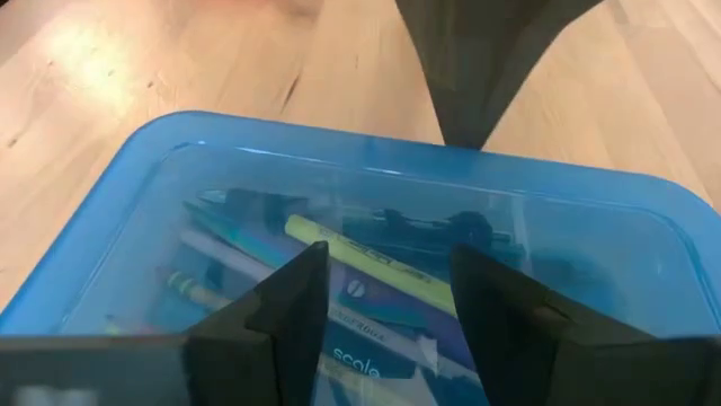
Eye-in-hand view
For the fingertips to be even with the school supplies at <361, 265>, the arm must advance 3.3 centimetres.
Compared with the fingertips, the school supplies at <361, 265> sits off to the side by 1.1 centimetres to the left.
